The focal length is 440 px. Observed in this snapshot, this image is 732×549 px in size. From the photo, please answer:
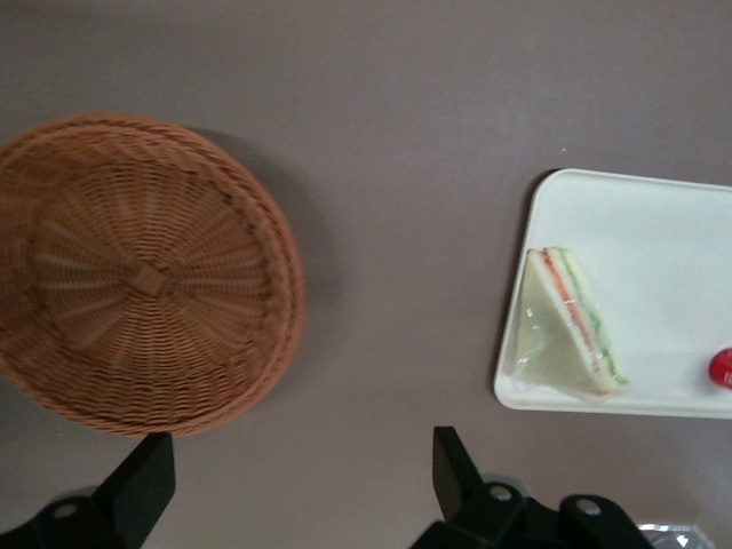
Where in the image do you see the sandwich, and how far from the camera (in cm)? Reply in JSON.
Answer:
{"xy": [572, 326], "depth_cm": 41.9}

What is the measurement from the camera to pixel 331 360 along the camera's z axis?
0.475m

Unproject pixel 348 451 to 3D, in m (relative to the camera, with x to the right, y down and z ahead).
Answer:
(-0.024, 0.198, 0.512)

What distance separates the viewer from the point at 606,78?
0.412 meters

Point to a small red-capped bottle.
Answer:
(723, 367)

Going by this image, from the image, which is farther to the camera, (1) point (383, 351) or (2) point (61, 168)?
(1) point (383, 351)

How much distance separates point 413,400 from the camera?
1.639ft

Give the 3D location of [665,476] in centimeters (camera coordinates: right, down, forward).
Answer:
(37.7, 25.0, 56.2)

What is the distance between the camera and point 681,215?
45.7cm

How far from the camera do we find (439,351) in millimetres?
484

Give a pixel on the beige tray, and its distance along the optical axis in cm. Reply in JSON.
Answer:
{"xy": [652, 217], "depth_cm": 45.6}

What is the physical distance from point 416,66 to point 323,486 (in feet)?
1.525

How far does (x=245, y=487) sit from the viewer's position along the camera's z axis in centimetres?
51.6

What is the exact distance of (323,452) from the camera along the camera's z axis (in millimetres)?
510

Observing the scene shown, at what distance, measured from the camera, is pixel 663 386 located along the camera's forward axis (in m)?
0.520

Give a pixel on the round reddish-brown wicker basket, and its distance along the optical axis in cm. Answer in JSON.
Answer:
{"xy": [137, 276], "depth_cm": 41.5}

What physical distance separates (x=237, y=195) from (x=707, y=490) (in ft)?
2.224

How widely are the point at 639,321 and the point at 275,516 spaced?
48.0 cm

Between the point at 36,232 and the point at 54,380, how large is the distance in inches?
5.44

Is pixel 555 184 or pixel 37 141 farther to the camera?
pixel 555 184

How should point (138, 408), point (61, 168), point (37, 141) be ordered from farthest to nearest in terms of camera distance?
point (138, 408), point (61, 168), point (37, 141)
